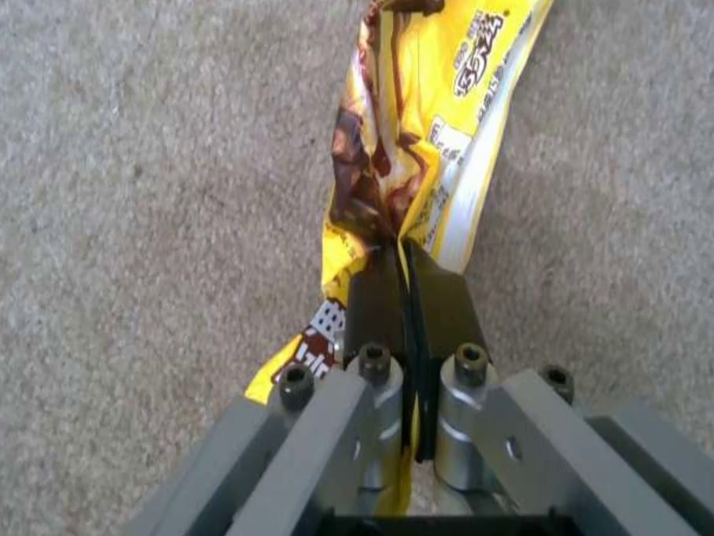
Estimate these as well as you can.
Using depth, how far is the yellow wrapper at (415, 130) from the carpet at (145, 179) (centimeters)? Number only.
10.8
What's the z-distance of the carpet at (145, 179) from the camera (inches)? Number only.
6.1
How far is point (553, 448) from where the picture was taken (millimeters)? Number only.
66
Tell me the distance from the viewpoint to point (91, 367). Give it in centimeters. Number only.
14.5
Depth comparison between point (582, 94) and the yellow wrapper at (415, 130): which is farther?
point (582, 94)
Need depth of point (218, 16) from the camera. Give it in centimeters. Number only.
16.6
